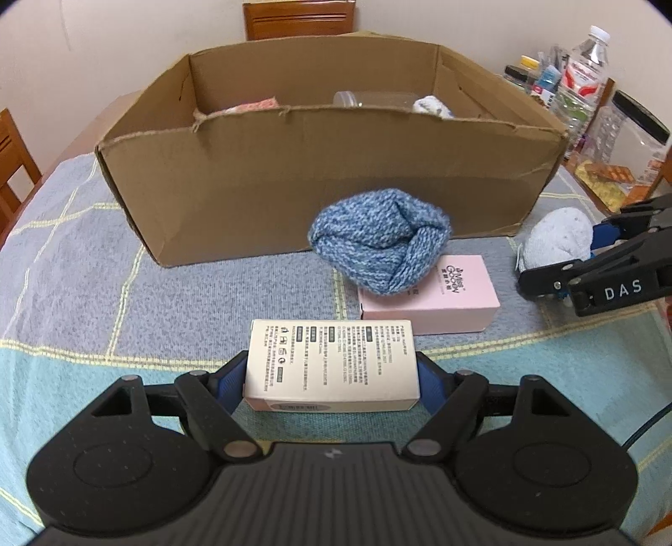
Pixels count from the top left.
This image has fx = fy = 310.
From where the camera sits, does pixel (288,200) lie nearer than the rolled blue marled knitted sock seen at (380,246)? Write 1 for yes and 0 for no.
0
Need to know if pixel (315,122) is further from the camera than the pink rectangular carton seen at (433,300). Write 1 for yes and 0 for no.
0
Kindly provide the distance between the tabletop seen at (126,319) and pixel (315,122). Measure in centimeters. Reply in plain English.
Pixel (315,122) lies at a distance from the tabletop seen at (126,319) of about 17.1 cm.
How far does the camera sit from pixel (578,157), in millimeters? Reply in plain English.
The depth of pixel (578,157) is 311 mm.
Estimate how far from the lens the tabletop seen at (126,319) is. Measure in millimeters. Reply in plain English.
From the lens, the tabletop seen at (126,319) is about 177 mm away.
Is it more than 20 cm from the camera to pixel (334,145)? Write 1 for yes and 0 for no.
0
